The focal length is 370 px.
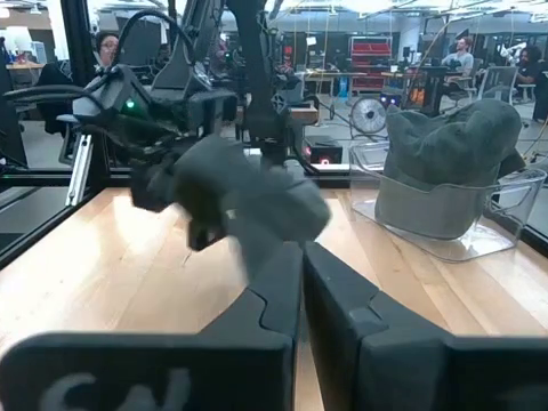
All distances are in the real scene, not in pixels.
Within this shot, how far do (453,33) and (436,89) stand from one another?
55.0cm

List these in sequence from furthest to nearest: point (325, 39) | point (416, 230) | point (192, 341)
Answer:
point (325, 39)
point (416, 230)
point (192, 341)

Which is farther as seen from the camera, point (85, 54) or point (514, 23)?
point (514, 23)

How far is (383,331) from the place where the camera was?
61mm

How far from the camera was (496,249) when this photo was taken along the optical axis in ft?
1.774

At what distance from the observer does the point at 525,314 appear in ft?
1.333

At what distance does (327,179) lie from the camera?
80.4cm

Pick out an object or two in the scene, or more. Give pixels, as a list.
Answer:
- hat (267, 215)

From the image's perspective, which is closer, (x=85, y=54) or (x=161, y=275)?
(x=161, y=275)

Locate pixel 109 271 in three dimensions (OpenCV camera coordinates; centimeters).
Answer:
(-21.5, 8.5, 47.8)

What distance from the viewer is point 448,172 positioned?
508mm

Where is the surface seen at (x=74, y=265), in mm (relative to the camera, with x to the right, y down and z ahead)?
(-267, 80, 490)

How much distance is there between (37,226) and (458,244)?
2.146 ft

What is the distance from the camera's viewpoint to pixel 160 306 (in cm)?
40.8

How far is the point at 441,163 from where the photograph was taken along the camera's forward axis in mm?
508

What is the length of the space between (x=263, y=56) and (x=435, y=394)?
2.041ft

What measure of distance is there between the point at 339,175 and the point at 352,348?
785 mm

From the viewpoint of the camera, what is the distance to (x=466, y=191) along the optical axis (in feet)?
1.643
